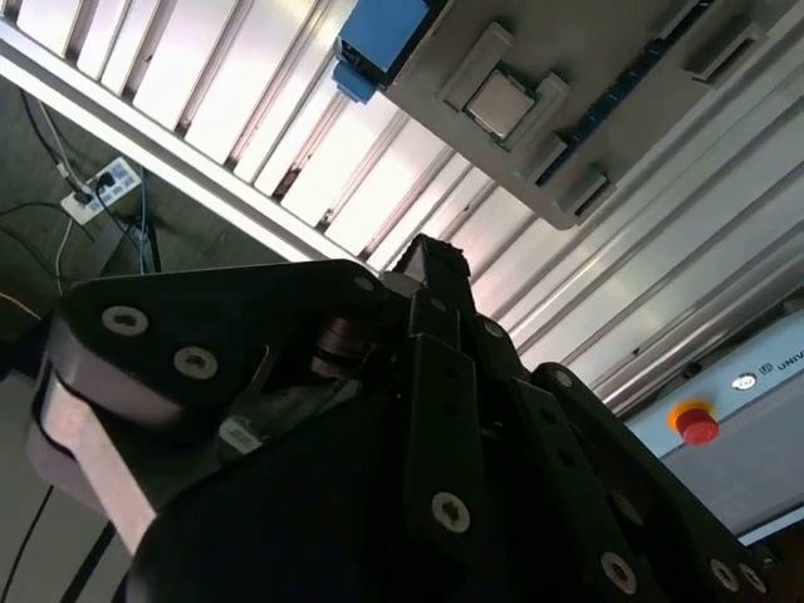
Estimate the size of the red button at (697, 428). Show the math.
Actual size ≈ 2.8 cm
Opposite edges: (697, 410), (697, 445)
Size in the image = 445 - 410 = 35 px
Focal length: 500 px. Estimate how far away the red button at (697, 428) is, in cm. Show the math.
Depth = focal length × actual size / size in the image = 500 × 2.8 / 35 = 40.0 cm
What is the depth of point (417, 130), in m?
0.343
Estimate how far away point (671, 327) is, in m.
0.417
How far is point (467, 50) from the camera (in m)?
0.307
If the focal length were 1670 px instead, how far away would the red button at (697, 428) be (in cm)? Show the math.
Depth = focal length × actual size / size in the image = 1670 × 2.8 / 35 = 133.6 cm
